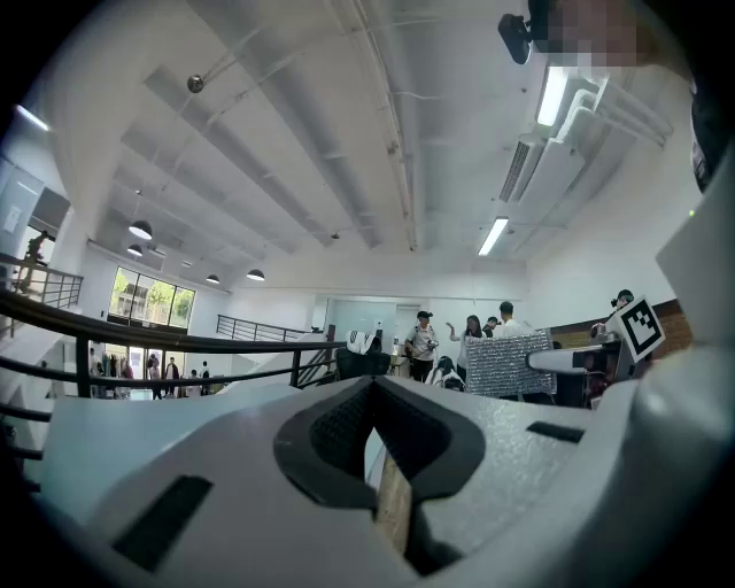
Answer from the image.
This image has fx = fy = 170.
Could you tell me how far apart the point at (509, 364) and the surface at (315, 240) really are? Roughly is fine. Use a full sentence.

The distance of the point at (509, 364) from the surface at (315, 240) is about 5.2m.

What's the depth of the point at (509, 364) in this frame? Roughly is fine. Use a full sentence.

The camera is separated from the point at (509, 364) by 0.2m.

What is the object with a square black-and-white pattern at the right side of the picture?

It is a fiducial marker panel.

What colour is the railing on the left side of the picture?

The railing is black.

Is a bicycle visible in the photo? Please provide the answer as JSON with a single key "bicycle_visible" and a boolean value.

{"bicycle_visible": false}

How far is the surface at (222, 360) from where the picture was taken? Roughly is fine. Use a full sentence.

The distance from the camera to the surface at (222, 360) is 5.0m.

